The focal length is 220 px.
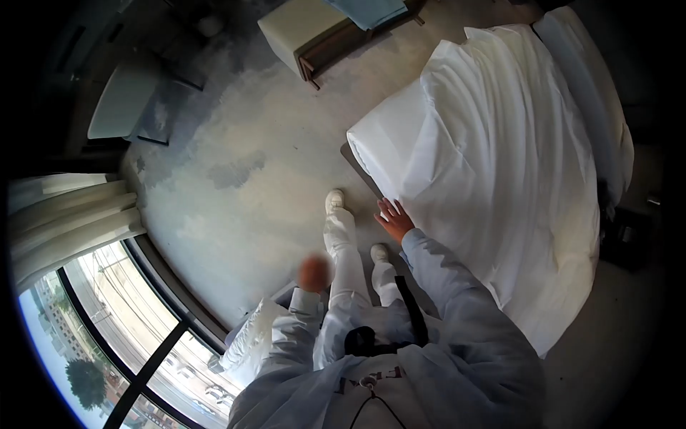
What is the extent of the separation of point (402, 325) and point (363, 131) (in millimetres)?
576

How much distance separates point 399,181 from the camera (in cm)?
67.6

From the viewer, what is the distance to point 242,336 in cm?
75.3

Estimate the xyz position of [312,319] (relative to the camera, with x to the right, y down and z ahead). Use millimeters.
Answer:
(-71, 241, 439)

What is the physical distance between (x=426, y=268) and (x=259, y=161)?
1.12m

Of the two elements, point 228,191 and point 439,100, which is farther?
point 228,191

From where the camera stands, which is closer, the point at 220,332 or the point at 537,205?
the point at 537,205

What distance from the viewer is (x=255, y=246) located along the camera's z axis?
1.32 m

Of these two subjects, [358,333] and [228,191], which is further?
[228,191]

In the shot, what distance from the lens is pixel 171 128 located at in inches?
42.32

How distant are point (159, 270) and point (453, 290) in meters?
1.87

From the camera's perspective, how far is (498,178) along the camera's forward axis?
63.3 centimetres

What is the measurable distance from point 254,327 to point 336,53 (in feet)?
4.64

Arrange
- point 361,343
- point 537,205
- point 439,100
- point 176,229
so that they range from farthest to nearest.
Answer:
point 176,229
point 537,205
point 439,100
point 361,343

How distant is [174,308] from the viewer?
1.15 m

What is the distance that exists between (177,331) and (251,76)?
6.258 ft

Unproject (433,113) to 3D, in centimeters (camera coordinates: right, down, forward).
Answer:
(26.3, -28.8, 56.7)

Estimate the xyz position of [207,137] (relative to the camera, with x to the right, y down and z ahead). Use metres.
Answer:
(-0.875, -0.467, 1.147)

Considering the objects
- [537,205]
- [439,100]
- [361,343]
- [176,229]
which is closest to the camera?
[361,343]

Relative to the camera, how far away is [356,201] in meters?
1.29

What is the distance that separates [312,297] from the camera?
0.47 metres

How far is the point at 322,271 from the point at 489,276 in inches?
40.09

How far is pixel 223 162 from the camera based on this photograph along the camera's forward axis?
1212mm
